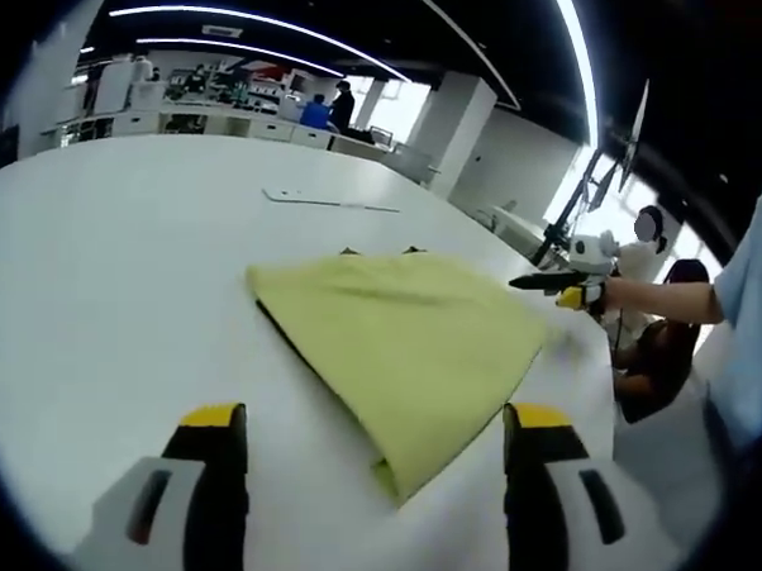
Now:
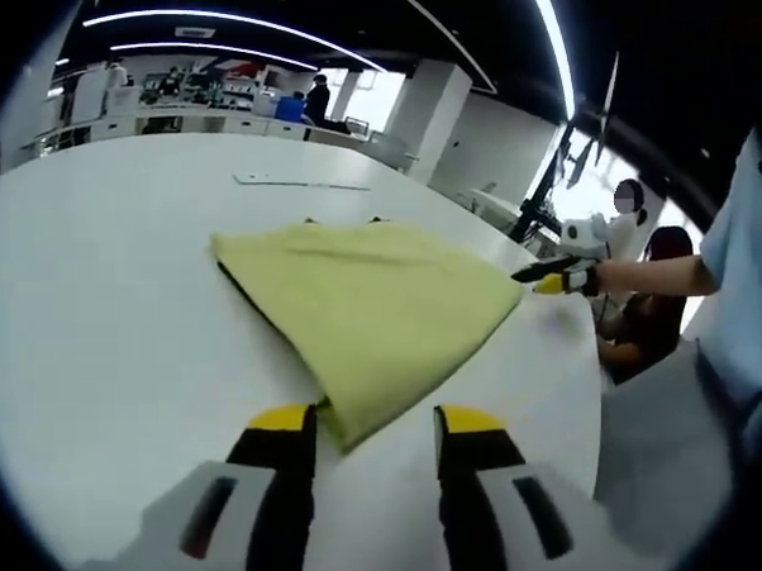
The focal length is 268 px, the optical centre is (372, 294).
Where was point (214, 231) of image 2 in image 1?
[250, 262]
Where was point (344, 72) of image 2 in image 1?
[370, 81]
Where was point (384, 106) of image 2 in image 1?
[408, 117]
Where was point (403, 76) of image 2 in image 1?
[428, 88]
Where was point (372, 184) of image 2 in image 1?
[405, 206]
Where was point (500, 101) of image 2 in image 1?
[523, 118]
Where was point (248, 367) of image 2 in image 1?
[299, 425]
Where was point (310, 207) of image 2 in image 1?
[344, 231]
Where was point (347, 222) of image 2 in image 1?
[383, 251]
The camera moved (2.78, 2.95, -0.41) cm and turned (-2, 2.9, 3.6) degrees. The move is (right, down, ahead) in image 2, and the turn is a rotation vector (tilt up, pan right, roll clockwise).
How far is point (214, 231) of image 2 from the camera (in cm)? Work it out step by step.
Match in image 1: (250, 262)
Lens distortion: too large to triangulate
Depth by eye ≈ 23.6 cm
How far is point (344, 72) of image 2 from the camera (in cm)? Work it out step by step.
Match in image 1: (370, 81)
Lens distortion: too large to triangulate
Depth by eye ≈ 470.6 cm
